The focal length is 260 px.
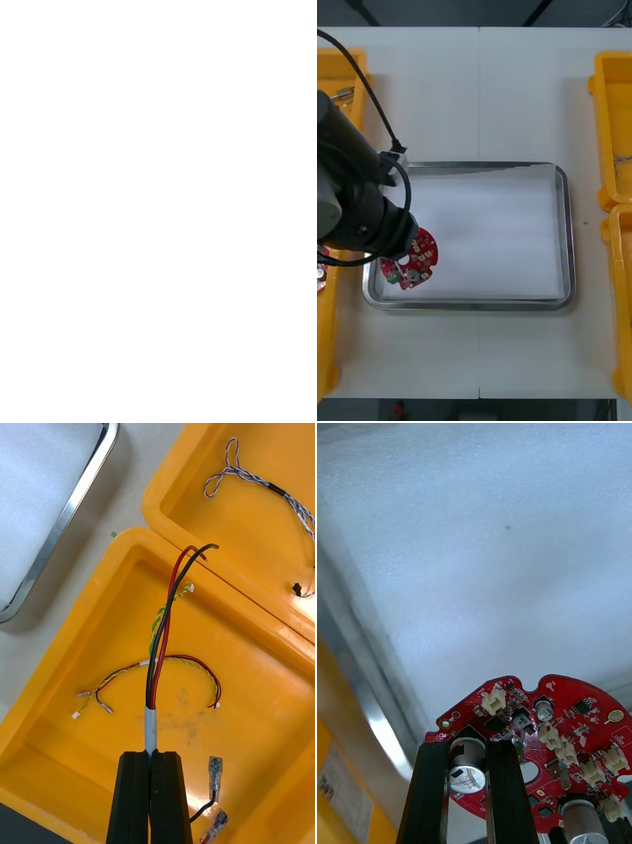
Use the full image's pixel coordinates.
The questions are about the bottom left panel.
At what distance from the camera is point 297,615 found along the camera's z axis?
229 mm

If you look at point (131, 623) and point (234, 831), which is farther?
point (234, 831)

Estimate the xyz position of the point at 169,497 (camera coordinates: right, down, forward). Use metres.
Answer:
(0.016, -0.121, 0.231)

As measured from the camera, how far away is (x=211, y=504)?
0.273 m

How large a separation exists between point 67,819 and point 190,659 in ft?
0.712

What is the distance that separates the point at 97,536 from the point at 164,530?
99 millimetres

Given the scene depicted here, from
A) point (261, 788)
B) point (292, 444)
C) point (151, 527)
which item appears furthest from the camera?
point (261, 788)

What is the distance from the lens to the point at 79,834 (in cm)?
26.8

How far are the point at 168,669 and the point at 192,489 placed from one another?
0.196m

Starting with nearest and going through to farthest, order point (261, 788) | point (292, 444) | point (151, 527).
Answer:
point (151, 527) < point (292, 444) < point (261, 788)

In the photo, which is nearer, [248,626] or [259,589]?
[259,589]

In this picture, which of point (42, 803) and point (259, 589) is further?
point (42, 803)

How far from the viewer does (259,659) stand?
30.0 cm

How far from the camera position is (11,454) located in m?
0.263

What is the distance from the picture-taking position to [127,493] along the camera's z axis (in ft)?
0.903

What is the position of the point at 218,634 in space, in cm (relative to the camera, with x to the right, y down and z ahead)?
(7.6, 0.1, 29.5)

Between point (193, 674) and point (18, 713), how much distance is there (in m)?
0.187

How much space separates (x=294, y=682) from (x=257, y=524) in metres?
0.186

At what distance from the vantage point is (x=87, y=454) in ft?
0.857

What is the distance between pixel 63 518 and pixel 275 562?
0.227 m

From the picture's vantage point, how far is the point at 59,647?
0.235 meters

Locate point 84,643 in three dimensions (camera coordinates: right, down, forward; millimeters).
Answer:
(-77, 11, 298)

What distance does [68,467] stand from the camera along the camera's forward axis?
264mm
